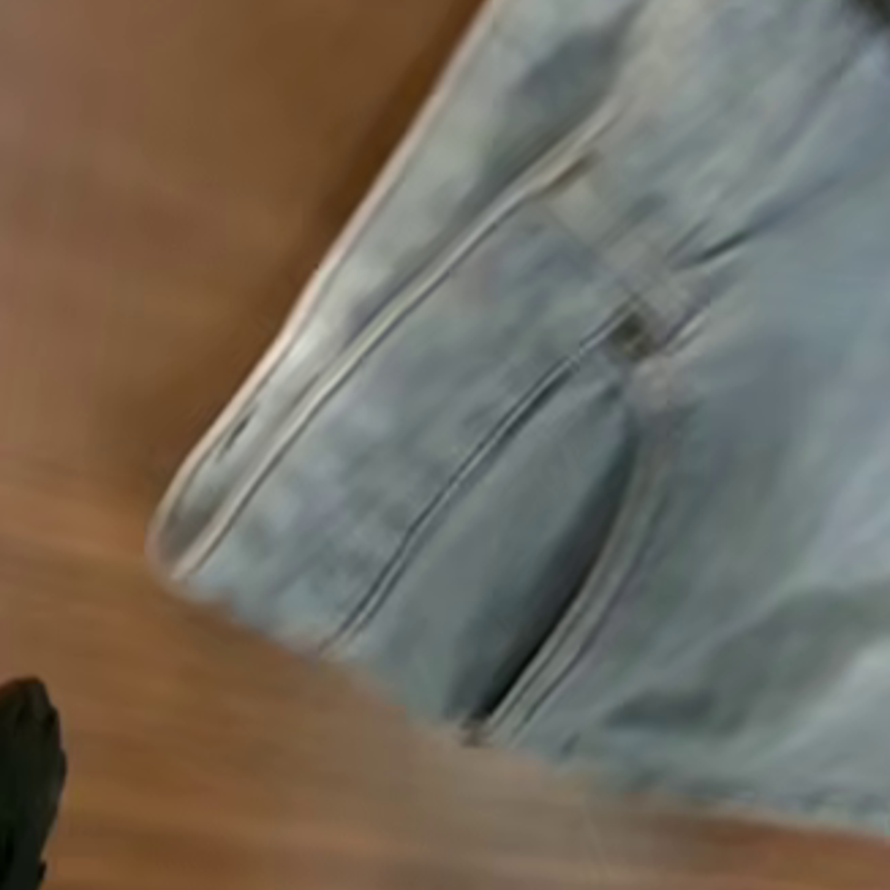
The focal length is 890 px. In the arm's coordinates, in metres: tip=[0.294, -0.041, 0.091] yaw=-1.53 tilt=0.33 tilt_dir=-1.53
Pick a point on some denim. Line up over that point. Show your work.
Denim: at (760, 415)
Spot straight below the gripper: (324, 362)
Error right in the image ≈ 0.110 m
Error up in the image ≈ -0.030 m
Image right, in the arm's axes = (cos(yaw), sin(yaw)) = (cos(-1.53), sin(-1.53)) = (0.041, -0.999)
Image up, in the arm's axes = (-sin(yaw), cos(yaw)) = (0.999, 0.041)
Move = error right × image right + error up × image up = 0.110 × (0.041, -0.999) + (-0.030) × (0.999, 0.041) = (-0.025, -0.111) m
New position = tip + move = (0.294, -0.041) + (-0.025, -0.111) = (0.269, -0.152) m
Distance to move = √((-0.025)² + (-0.111)²) = 0.114 m
Lined up already (within 0.02 m)? 0.114 ≥ 0.02, so no
